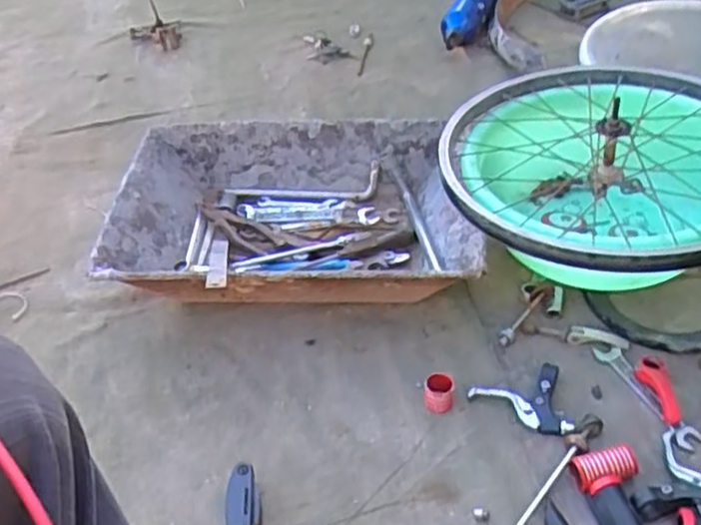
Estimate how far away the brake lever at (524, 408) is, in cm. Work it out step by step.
Edges: (468, 399), (559, 369)
Actual span ≈ 10.5 cm
Apparent span = √((559 - 468)² + (399 - 369)²) = 96 px
Focal length ≈ 730 px
Depth = focal length × actual span / apparent span = 730 × 10.5 / 96 = 79.8 cm
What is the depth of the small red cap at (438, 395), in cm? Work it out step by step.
Edges: (438, 372), (438, 414)
Actual span ≈ 4.7 cm
Apparent span = 414 - 372 = 42 px
Depth = focal length × actual span / apparent span = 730 × 4.7 / 42 = 81.7 cm
